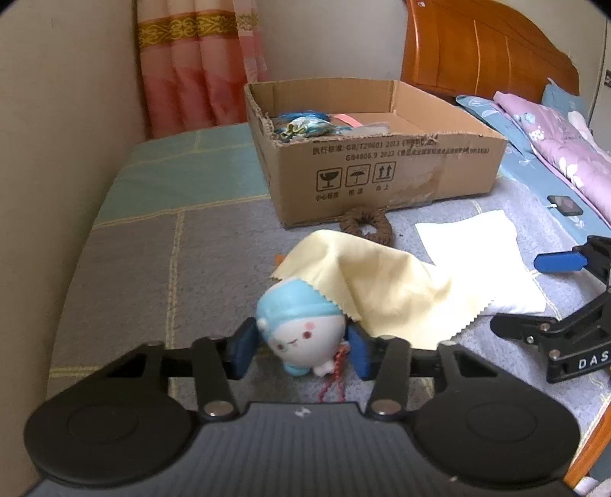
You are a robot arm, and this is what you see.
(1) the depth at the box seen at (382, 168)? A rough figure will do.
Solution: About 0.21 m.
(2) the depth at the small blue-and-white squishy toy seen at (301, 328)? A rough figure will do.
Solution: About 0.12 m.
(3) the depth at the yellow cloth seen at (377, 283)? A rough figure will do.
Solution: About 0.16 m.
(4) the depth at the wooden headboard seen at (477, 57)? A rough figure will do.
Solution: About 0.84 m.
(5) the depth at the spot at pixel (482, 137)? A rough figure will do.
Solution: About 0.22 m.
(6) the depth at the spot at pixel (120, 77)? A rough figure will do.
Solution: About 0.37 m.
